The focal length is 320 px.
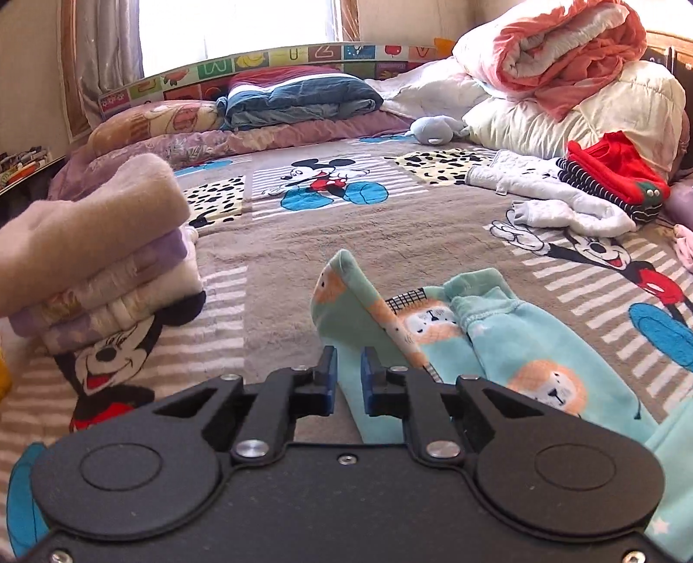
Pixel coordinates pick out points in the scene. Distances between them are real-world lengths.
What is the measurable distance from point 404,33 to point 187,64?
42.17 inches

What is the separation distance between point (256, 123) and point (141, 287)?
86.9 cm

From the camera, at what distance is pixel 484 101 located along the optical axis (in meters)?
0.846

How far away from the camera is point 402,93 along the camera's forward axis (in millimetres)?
1034

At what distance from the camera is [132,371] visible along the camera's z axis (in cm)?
22.4

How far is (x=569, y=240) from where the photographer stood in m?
0.353

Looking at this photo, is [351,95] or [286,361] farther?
[351,95]

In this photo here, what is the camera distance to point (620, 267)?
11.82 inches

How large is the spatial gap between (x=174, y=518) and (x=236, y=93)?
4.030 ft

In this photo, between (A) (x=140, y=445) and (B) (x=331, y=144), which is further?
(B) (x=331, y=144)

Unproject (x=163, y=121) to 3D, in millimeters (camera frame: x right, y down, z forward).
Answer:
(-664, -568, 927)

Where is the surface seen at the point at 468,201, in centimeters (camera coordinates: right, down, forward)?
(18.8, -12.1, 47.0)

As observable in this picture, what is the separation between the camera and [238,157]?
0.921 m

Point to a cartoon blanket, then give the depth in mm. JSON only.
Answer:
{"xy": [390, 224], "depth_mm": 415}

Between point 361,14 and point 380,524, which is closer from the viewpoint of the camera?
point 380,524

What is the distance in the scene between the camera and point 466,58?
0.805 metres

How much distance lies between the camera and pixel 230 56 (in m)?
1.127

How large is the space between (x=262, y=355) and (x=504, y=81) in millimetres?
811

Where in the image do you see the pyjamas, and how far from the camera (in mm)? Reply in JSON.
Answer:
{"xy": [541, 360], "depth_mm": 185}
